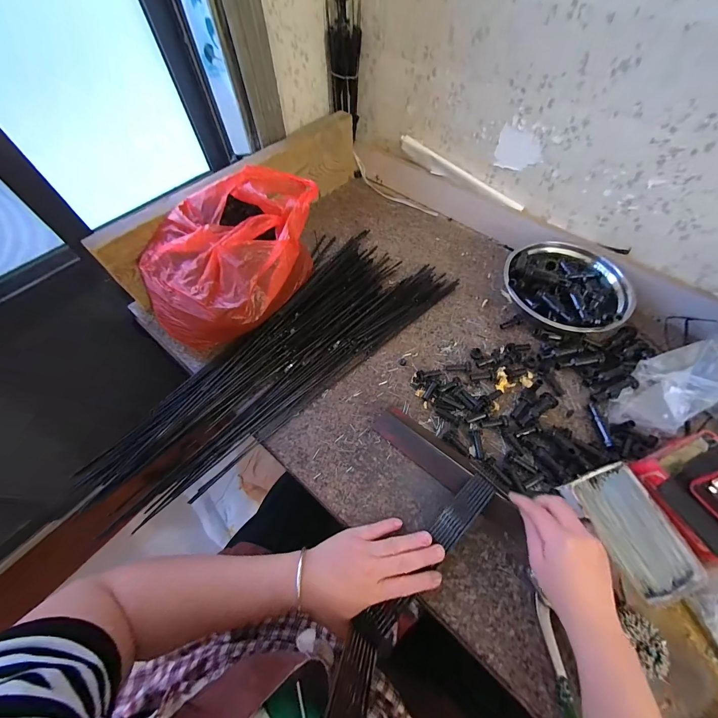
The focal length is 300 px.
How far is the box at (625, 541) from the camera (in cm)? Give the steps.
Endpoints: (588, 472), (683, 597)
Real size ≈ 18.2 cm
Size in the image = √((683 - 588)² + (597 - 472)²) = 157 px
Distance from the camera = focal length × real size / size in the image = 300 × 18.2 / 157 = 34.8 cm
